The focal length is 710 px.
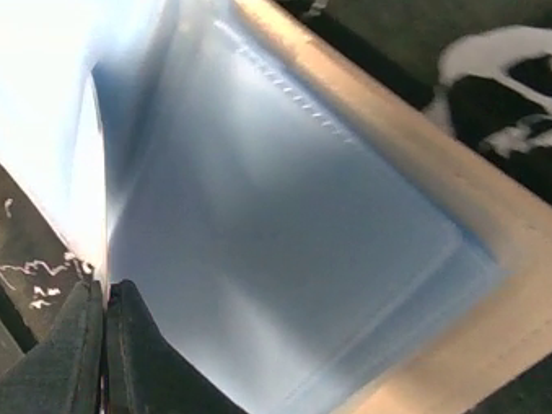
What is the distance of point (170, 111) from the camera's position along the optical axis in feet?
0.474

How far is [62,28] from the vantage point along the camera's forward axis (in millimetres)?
148

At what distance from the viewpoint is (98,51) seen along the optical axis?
0.145 meters

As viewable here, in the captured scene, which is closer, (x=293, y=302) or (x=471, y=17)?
(x=471, y=17)

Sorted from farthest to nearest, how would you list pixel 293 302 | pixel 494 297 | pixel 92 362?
pixel 293 302 > pixel 494 297 > pixel 92 362

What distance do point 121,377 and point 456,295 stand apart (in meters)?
0.060

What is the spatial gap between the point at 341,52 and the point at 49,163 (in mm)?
84

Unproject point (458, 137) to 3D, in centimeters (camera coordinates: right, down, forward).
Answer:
(2.7, -1.1, 11.8)

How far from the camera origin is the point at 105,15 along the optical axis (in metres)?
0.141

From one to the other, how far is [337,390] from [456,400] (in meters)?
0.024

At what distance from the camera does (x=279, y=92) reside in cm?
12.9

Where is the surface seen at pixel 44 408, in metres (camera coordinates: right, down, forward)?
(-0.026, 0.023, 0.076)

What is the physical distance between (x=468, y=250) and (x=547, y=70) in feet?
0.097

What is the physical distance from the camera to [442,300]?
0.414ft

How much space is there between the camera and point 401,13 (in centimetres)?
11.3

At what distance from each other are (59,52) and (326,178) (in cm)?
6.7

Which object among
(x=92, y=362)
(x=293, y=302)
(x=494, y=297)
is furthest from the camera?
(x=293, y=302)

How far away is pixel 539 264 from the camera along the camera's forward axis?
0.116 metres

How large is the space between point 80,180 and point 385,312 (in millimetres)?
77

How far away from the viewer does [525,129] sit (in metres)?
0.111

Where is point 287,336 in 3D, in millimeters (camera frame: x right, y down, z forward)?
(2, 27, 150)

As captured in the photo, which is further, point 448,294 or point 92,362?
point 448,294

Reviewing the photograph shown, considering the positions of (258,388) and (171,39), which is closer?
(171,39)
